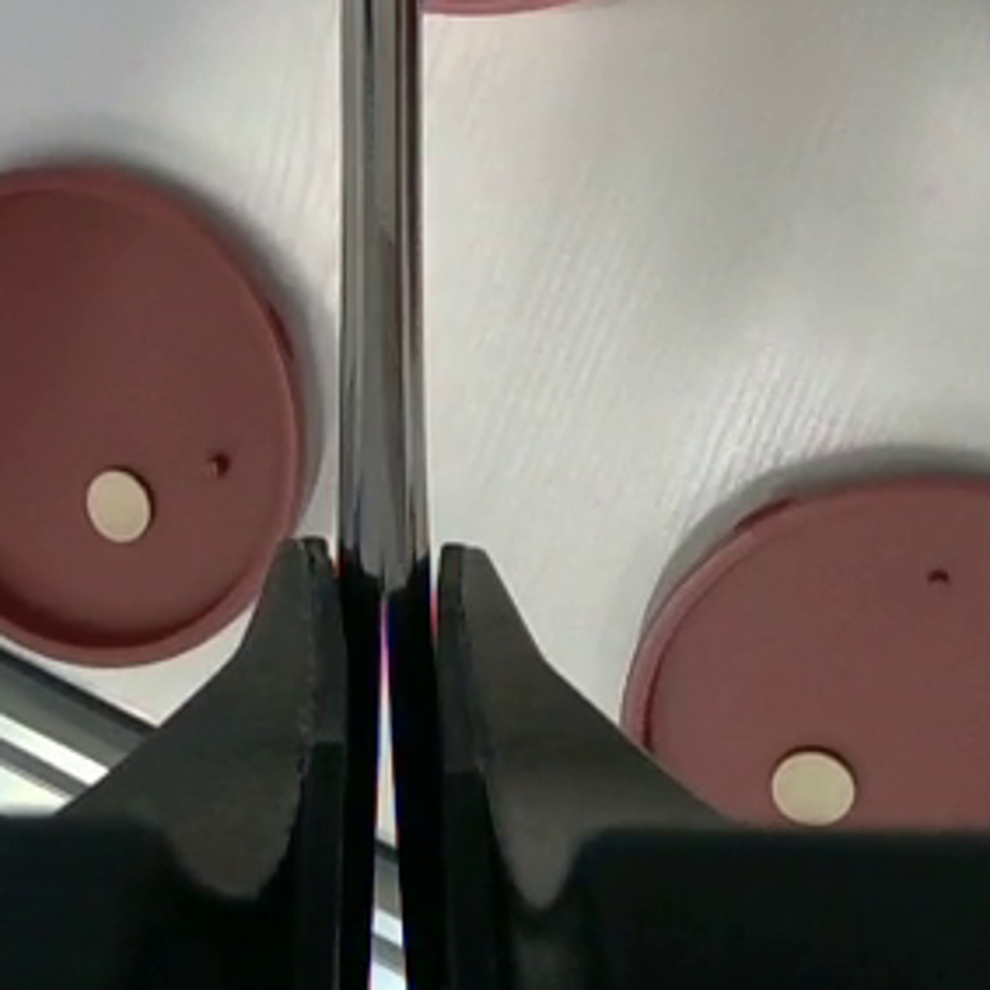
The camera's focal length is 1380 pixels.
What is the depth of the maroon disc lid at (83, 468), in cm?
40.3
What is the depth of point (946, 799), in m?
0.350
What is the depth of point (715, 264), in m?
0.335
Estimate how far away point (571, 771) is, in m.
0.085
